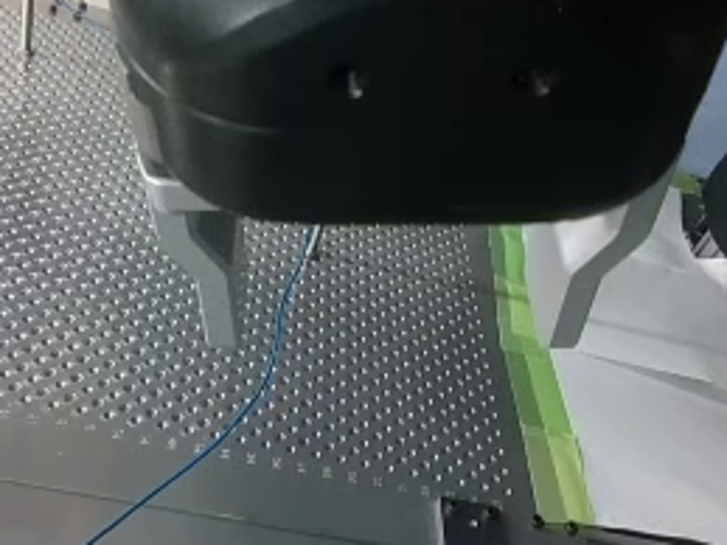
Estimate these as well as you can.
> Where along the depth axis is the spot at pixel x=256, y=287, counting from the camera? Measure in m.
The camera sees the spot at pixel x=256, y=287 at a depth of 0.779 meters.
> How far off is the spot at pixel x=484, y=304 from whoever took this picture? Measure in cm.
The spot at pixel x=484, y=304 lies at roughly 86.7 centimeters from the camera.
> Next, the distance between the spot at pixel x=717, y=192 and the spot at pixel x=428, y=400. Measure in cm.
From the spot at pixel x=717, y=192 to the spot at pixel x=428, y=400 it is 66.3 centimeters.
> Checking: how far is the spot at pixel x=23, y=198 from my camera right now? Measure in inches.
From where the picture was taken, the spot at pixel x=23, y=198 is about 30.4 inches away.
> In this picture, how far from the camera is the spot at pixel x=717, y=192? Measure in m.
Seen from the camera, the spot at pixel x=717, y=192 lies at a depth of 1.196 meters.
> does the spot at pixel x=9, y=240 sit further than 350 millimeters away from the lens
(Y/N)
Y
